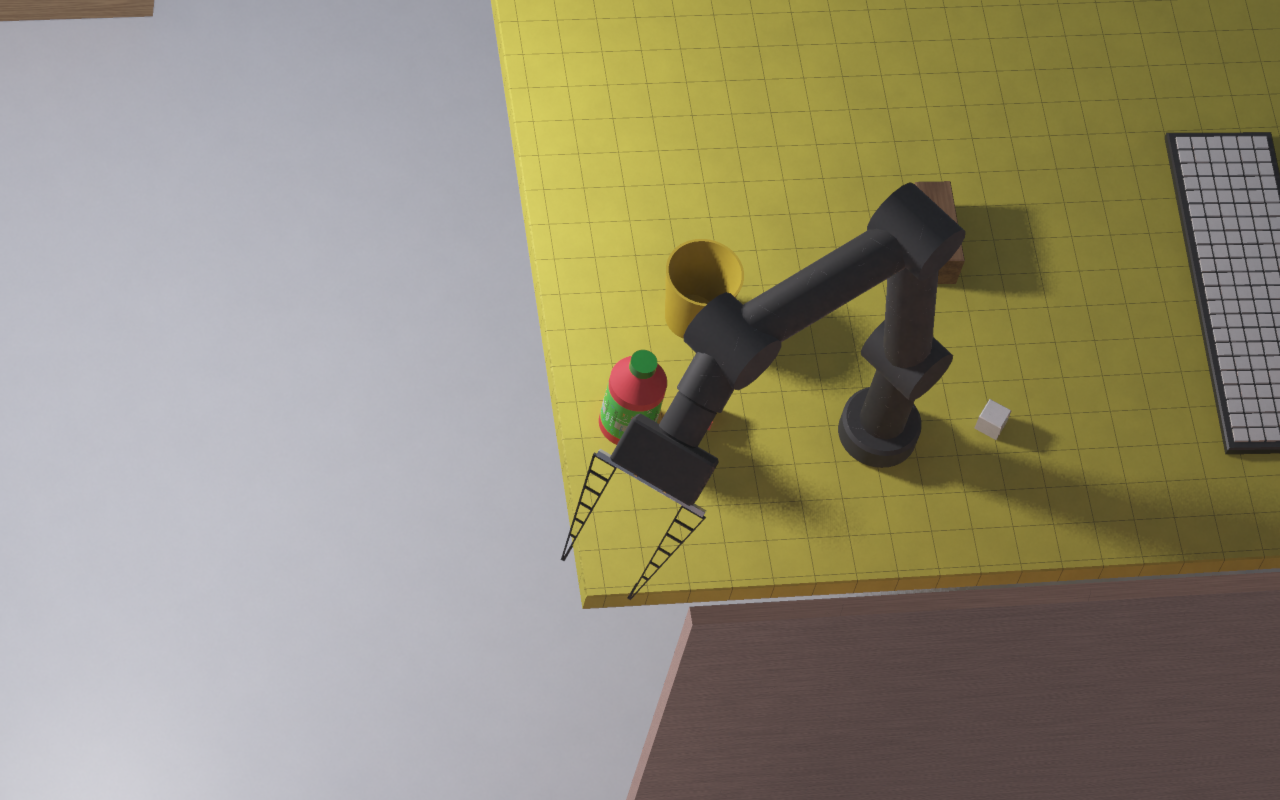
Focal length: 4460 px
From the lens, the surface at <1041, 217> is about 522 centimeters away.
From the lens, the keyboard located at <1235, 274> is about 519 centimeters away.
From the lens, the block located at <992, 419> is about 503 centimeters away.
From the lens, the surface at <907, 343> is about 478 centimeters away.
From the lens, the cup located at <698, 280> is about 507 centimeters away.
From the lens, the bottle located at <632, 393> is about 489 centimeters away.
